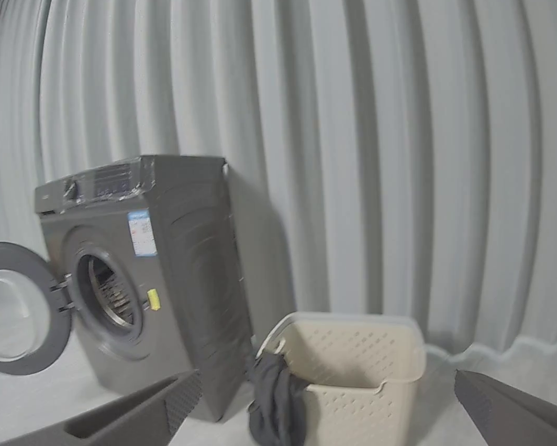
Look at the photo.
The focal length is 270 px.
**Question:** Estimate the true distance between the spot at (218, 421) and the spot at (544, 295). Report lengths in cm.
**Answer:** approximately 130.8 centimetres

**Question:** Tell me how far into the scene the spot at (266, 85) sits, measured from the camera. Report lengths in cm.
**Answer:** approximately 93.7 centimetres

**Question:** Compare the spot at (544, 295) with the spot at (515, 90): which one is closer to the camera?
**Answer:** the spot at (515, 90)

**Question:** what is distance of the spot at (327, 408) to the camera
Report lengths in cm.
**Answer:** approximately 53.0 centimetres

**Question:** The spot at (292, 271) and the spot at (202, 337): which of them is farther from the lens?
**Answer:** the spot at (292, 271)

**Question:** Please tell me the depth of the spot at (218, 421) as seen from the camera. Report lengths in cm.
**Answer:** approximately 79.2 centimetres

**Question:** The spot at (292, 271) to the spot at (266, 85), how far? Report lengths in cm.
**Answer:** approximately 68.8 centimetres

